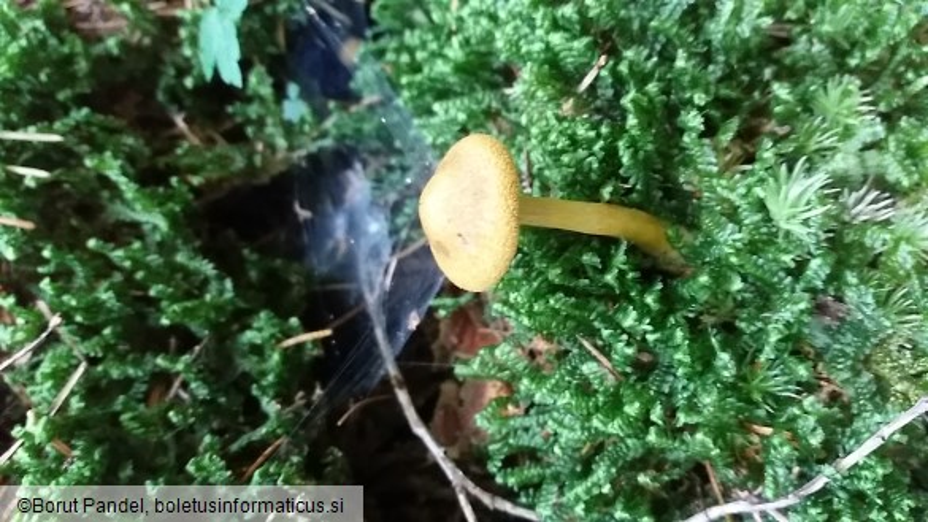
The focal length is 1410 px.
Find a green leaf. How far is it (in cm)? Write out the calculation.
Pixel: (221, 45)
Endpoints: (218, 8), (227, 83)
Apparent span = sqrt((227 - 218)**2 + (83 - 8)**2) = 76 px
Physical span ~ 1.9 cm
Depth = focal length * physical span / apparent span = 1410 * 1.9 / 76 = 35.2 cm
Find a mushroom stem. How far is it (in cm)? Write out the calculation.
Pixel: (600, 222)
Endpoints: (519, 202), (679, 254)
Apparent span = sqrt((679 - 519)**2 + (254 - 202)**2) = 168 px
Physical span ~ 3.8 cm
Depth = focal length * physical span / apparent span = 1410 * 3.8 / 168 = 31.9 cm
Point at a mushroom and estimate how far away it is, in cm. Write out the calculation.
Pixel: (498, 210)
Endpoints: (419, 203), (663, 235)
Apparent span = sqrt((663 - 419)**2 + (235 - 203)**2) = 246 px
Physical span ~ 5.3 cm
Depth = focal length * physical span / apparent span = 1410 * 5.3 / 246 = 30.4 cm
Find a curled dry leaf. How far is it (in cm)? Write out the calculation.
Pixel: (465, 413)
Endpoints: (440, 441), (494, 381)
Apparent span = sqrt((494 - 440)**2 + (441 - 381)**2) = 81 px
Physical span ~ 2.2 cm
Depth = focal length * physical span / apparent span = 1410 * 2.2 / 81 = 38.3 cm
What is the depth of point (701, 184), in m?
0.325
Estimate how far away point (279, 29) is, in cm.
38.6
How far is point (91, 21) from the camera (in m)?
0.368
